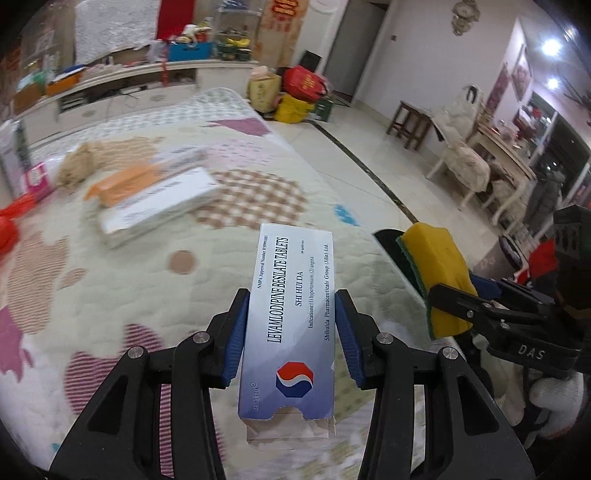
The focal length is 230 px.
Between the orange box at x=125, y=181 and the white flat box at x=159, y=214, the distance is 52 millimetres.
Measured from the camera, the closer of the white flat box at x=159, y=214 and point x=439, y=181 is the white flat box at x=159, y=214.
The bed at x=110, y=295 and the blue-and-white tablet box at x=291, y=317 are 153 millimetres apart.
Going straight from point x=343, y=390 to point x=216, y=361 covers 122 millimetres.
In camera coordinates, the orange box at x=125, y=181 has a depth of 170 millimetres.
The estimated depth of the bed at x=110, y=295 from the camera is 139 millimetres.
